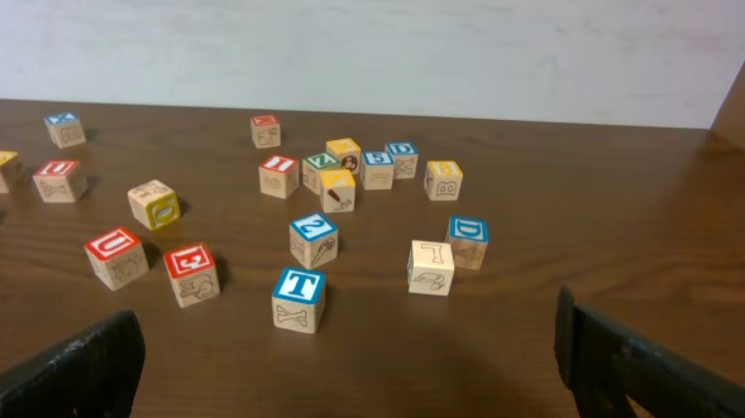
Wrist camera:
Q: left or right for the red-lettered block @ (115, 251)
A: left
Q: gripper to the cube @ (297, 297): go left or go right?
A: left
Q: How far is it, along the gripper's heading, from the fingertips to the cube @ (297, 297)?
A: approx. 0.146 meters
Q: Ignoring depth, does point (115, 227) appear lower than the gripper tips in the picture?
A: no
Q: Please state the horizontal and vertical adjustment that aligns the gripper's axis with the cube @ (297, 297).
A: left: 0.033 meters, then down: 0.100 meters
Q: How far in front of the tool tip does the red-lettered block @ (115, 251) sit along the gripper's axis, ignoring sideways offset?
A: approx. 0.180 meters
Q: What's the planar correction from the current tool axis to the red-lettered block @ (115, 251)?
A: left: 0.169 meters, then down: 0.087 meters
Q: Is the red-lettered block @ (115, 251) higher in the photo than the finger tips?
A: yes
